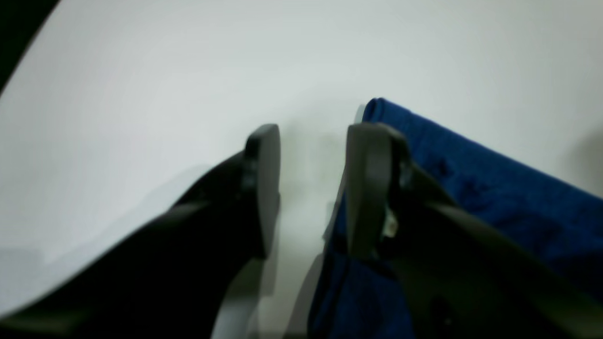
distance from camera to the point at (2, 205) (inches) ... 5.4
measured depth of the point at (473, 83) (inches) ... 7.9
3D dist the point at (160, 118) to the point at (473, 83) (inches) ... 7.5
depth of the point at (511, 132) (inches) ... 8.0
the point at (98, 61) depth value (inches) ... 5.9
camera range to the point at (313, 155) (inches) ... 6.7
